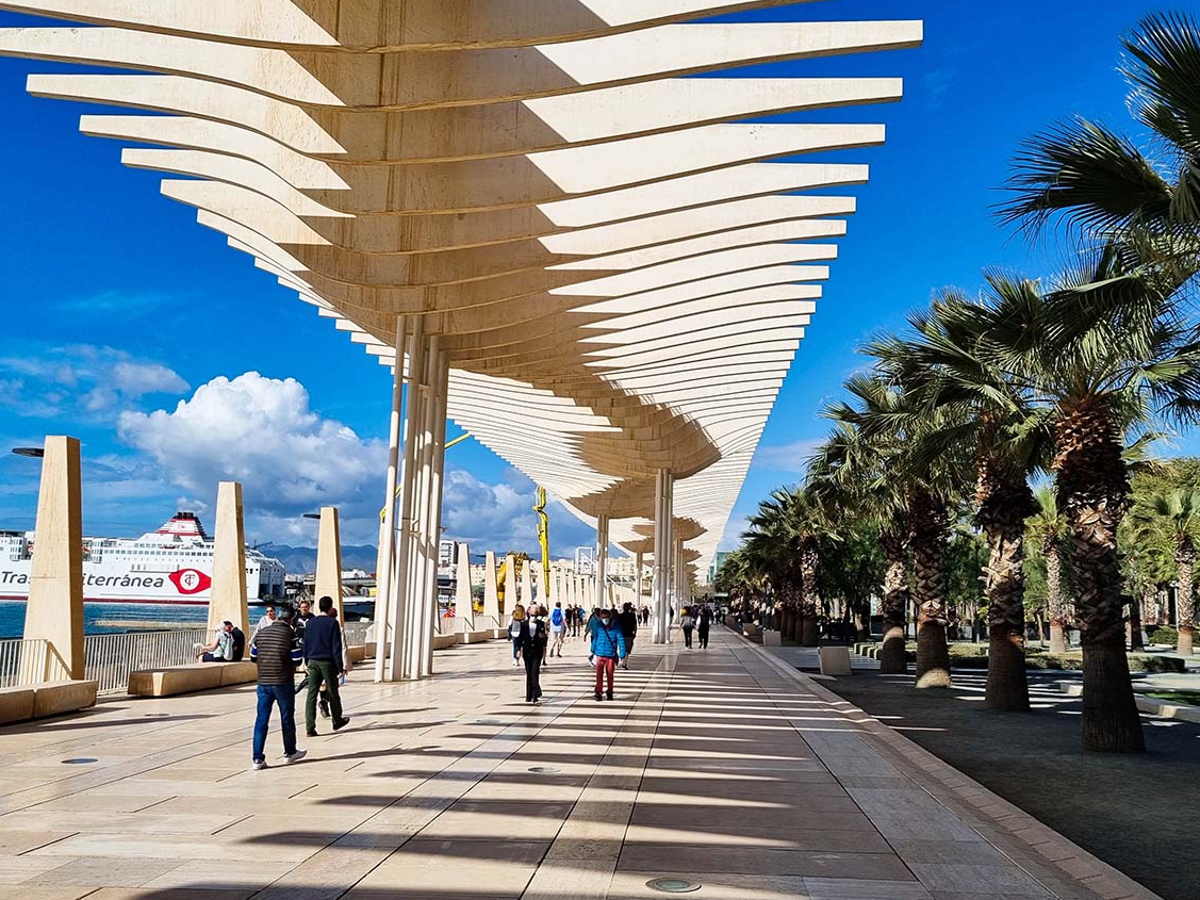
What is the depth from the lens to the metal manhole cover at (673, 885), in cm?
599.2
